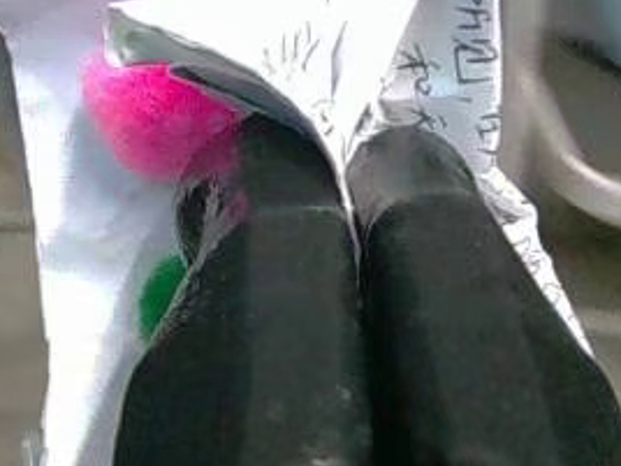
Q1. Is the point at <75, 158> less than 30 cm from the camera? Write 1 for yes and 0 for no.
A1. 1

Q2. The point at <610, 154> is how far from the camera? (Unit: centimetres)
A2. 89.5 cm.

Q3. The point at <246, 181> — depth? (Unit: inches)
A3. 2.9 in.

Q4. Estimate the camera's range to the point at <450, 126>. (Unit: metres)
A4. 0.109 m.

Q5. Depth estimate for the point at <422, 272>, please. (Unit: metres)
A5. 0.066 m.

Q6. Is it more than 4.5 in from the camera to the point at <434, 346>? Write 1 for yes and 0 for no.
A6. 0

